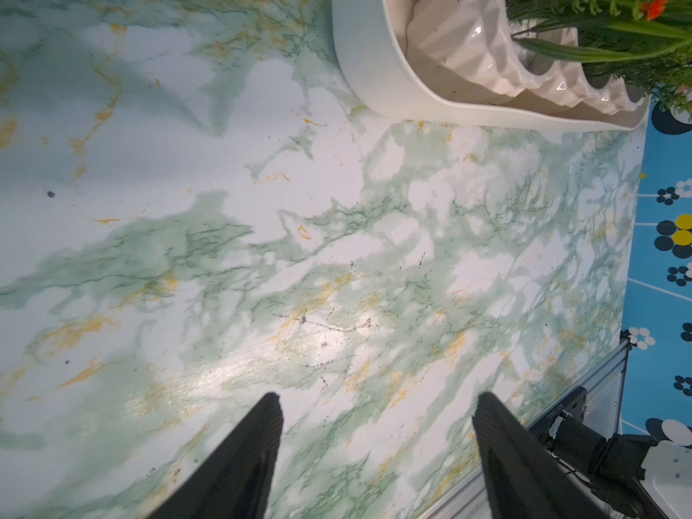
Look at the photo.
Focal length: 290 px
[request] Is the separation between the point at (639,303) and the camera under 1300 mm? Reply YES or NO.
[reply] YES
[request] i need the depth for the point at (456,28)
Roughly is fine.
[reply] 175 mm
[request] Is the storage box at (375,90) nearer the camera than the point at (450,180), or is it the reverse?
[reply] The storage box at (375,90)
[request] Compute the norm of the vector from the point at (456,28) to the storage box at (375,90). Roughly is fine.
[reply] 66 mm
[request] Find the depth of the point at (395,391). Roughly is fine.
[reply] 287 mm
